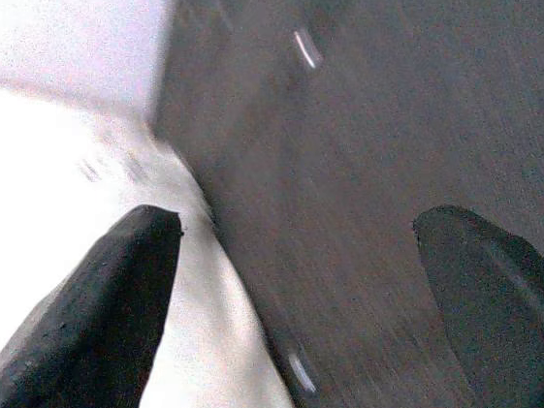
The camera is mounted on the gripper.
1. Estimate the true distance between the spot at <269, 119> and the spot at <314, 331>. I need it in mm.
Somewhere around 185 millimetres.
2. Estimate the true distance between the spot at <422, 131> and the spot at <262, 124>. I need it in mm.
Somewhere around 194 millimetres.
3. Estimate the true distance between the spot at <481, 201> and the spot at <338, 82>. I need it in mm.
Somewhere around 133 millimetres.
